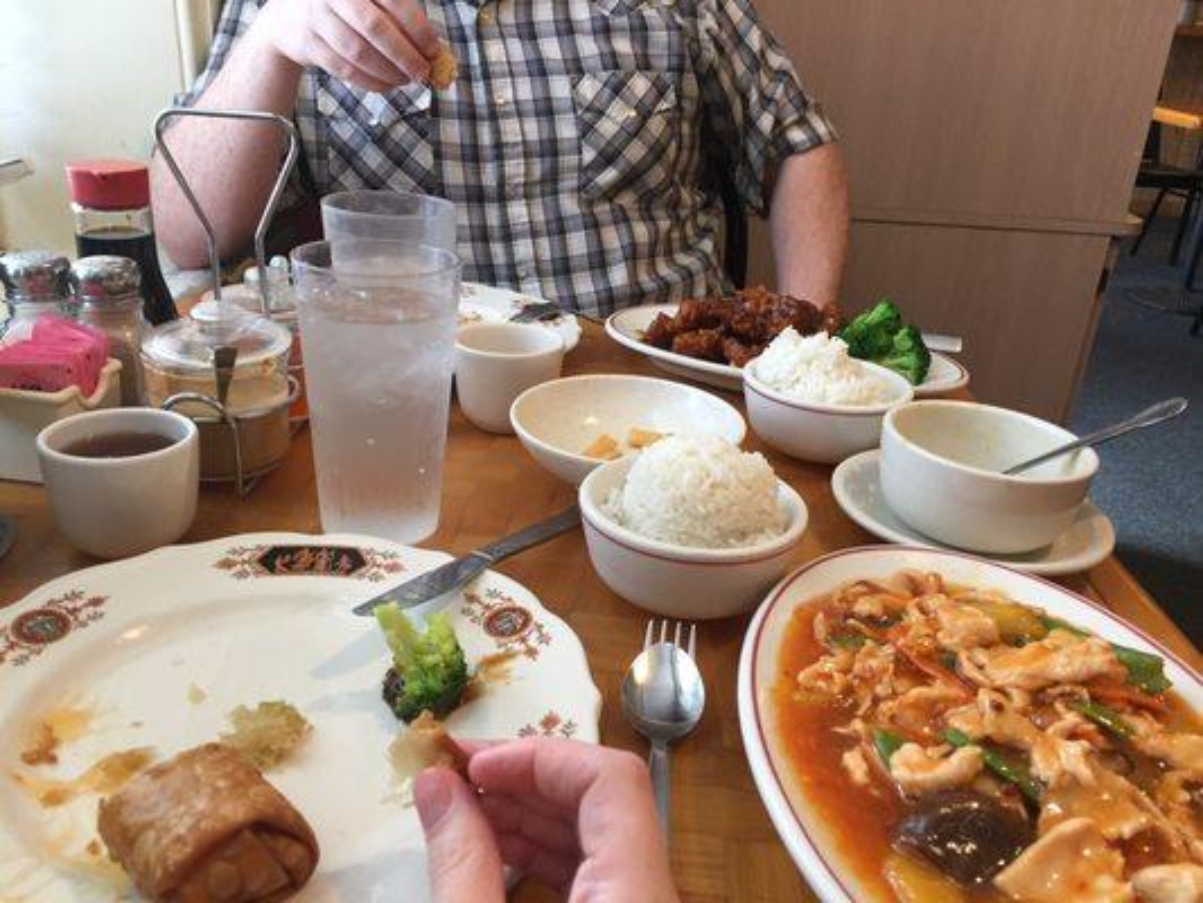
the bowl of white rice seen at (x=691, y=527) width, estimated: 107 mm
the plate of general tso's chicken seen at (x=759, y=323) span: 251 mm
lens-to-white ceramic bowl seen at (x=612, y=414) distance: 936 mm
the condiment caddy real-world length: 204 mm
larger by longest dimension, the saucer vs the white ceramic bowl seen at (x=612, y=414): the saucer
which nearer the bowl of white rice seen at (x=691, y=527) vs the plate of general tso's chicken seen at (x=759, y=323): the bowl of white rice
